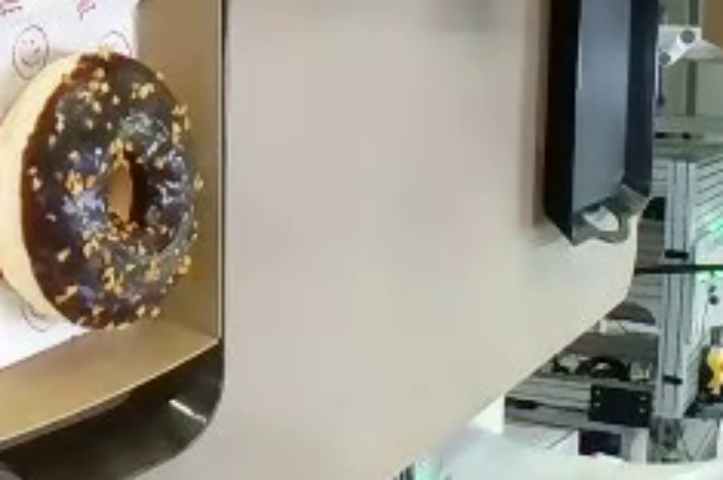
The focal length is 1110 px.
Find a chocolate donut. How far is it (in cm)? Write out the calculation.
Location: (96, 183)
Edge pixels: (95, 53), (95, 327)
Size in pixels = 327 - 53 = 274 px
Physical size ≈ 9.0 cm
Depth = focal length * physical size / size in pixels = 1110 * 9.0 / 274 = 36.5 cm
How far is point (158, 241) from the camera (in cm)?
38.0
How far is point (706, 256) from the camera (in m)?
2.749
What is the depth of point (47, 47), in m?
0.362
